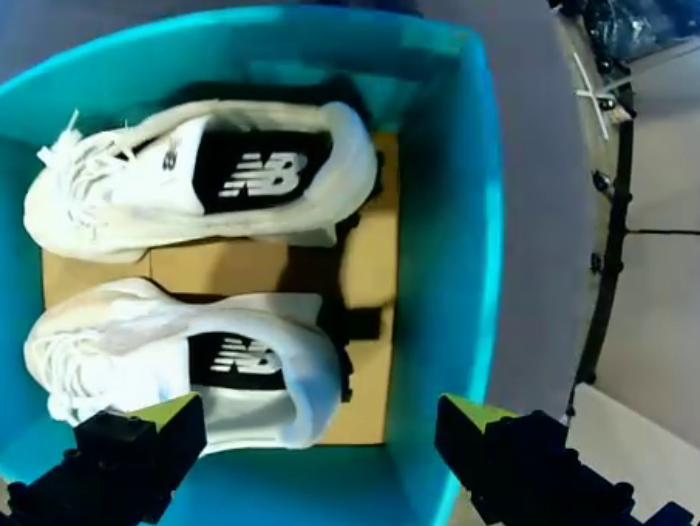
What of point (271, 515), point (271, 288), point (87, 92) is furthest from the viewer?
point (271, 288)

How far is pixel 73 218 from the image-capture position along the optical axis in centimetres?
15.6

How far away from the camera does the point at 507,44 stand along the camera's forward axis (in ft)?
0.904

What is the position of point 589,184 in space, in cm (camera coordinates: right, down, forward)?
(28.1, -9.2, 29.9)

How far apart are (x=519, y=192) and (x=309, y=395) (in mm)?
265

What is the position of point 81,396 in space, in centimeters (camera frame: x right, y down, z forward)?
(-18.2, 9.1, 15.3)

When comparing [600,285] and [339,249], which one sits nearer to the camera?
[339,249]

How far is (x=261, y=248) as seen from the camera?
0.833ft

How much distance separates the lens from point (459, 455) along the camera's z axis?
0.086 meters

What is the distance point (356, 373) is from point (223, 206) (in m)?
0.172

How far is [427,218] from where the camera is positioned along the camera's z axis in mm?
205

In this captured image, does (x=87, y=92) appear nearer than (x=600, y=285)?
Yes

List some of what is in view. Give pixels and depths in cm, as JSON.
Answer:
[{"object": "shoebox", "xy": [465, 237], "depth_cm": 15.3}]

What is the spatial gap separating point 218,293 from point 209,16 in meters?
0.205

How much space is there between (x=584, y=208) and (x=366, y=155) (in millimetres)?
301

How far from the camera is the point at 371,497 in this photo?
7.78 inches

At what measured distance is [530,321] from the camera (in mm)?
295

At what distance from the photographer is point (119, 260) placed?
229 mm
